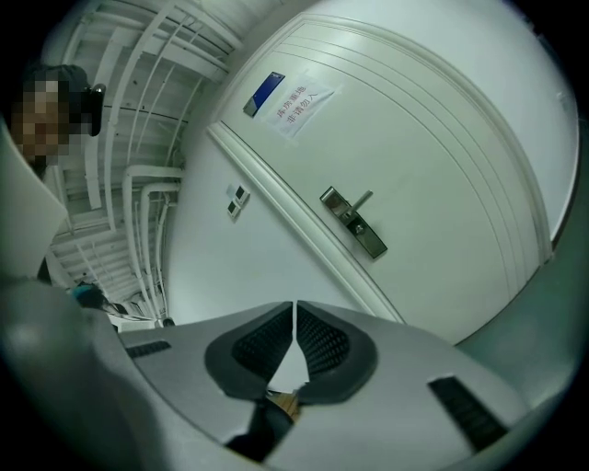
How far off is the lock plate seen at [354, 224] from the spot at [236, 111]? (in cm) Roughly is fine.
89 centimetres
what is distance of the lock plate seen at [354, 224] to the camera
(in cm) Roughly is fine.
50 centimetres
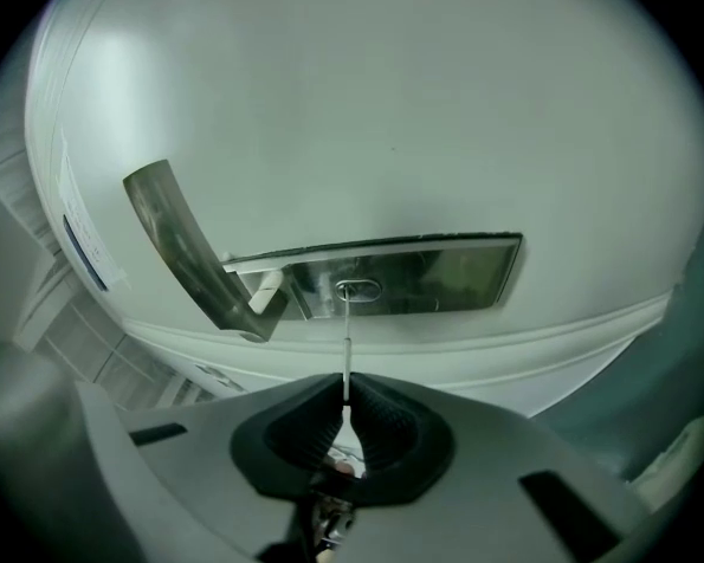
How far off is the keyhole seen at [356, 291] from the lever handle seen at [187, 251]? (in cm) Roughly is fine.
11 centimetres
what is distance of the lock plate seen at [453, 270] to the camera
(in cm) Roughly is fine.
12 centimetres
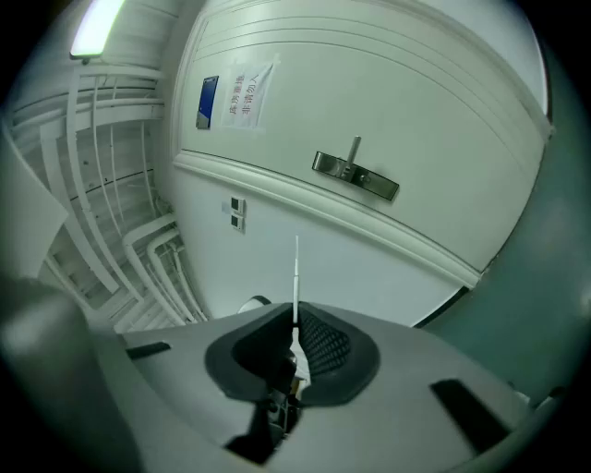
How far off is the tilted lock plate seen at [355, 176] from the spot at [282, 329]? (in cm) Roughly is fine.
51 centimetres
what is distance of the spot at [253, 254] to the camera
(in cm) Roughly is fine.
83 centimetres
